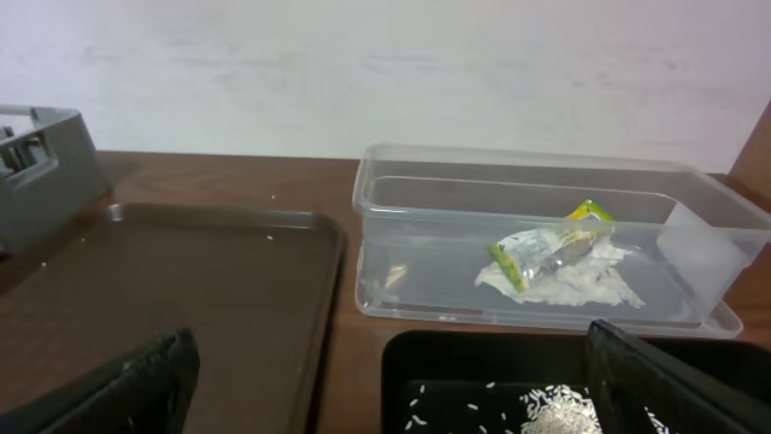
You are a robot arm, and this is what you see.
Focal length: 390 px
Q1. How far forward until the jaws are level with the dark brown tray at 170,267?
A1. 9.8 inches

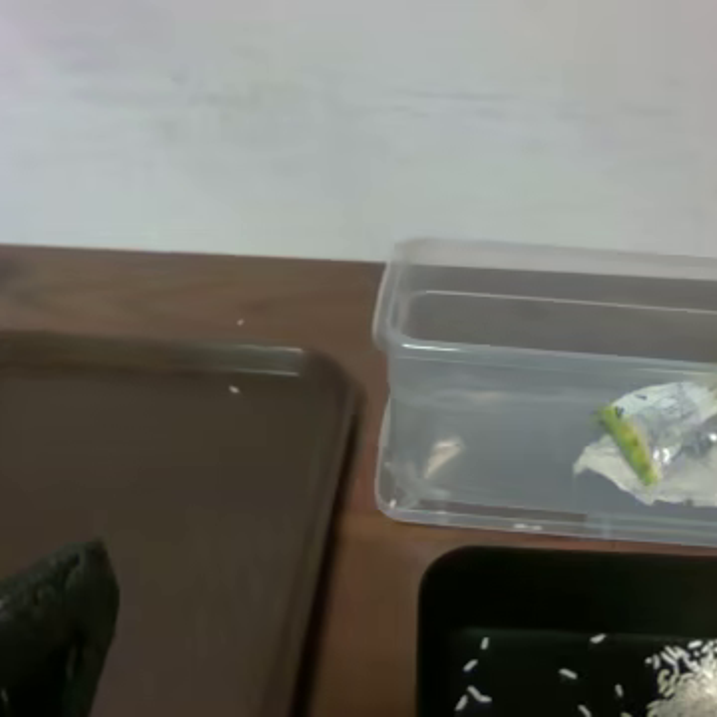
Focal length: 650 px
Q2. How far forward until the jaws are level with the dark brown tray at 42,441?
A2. 9.6 inches

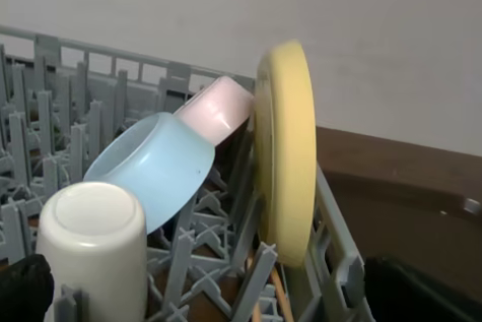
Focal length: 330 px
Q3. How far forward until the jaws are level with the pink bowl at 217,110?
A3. 10.1 inches

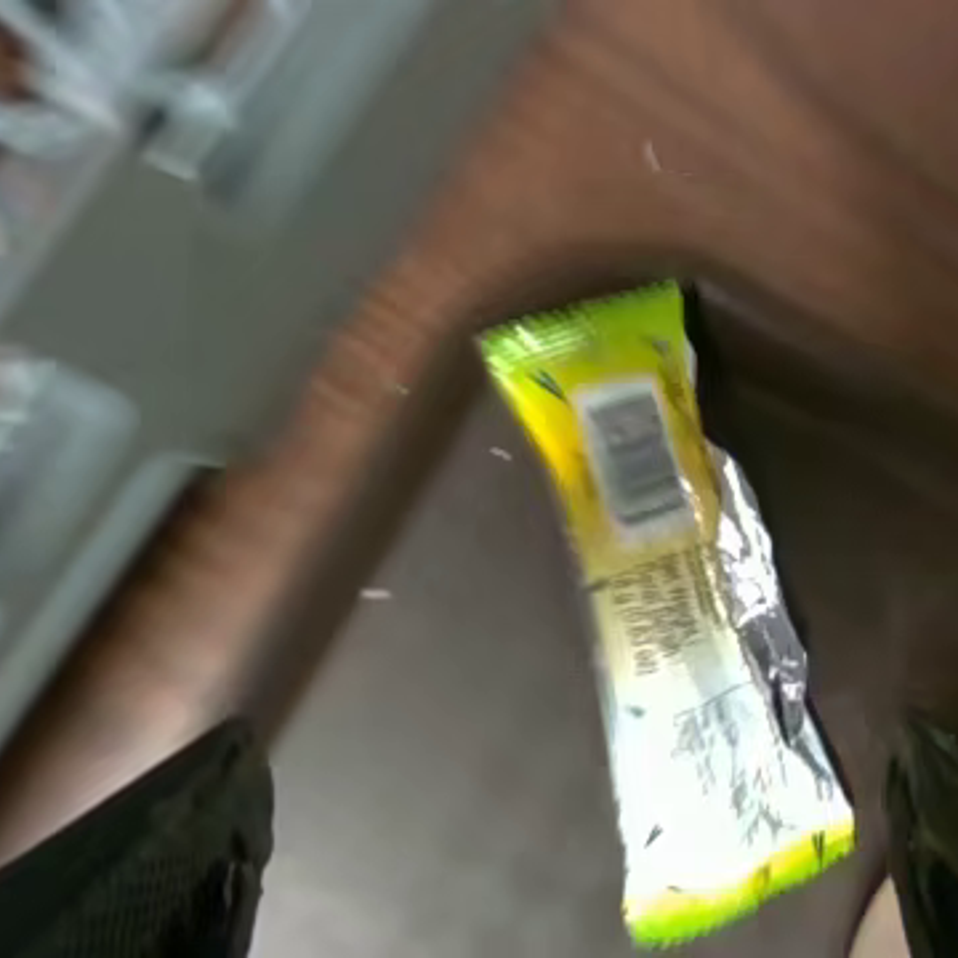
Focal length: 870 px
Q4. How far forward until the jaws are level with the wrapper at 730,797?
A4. 2.7 inches

